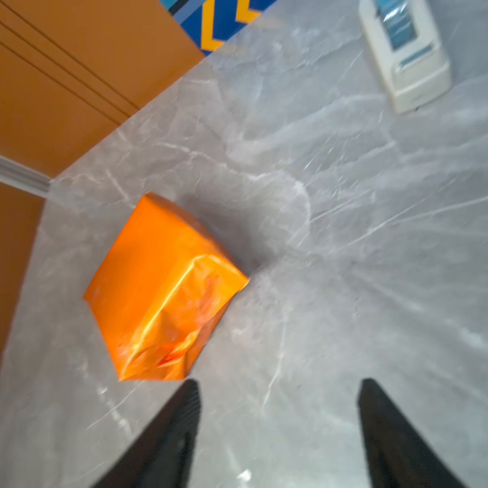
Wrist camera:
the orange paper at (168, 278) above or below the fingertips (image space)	above
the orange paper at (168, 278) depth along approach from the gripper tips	146 millimeters
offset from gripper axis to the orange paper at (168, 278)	102 millimeters to the left; 55 millimeters down
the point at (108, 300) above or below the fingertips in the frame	above
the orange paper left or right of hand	left
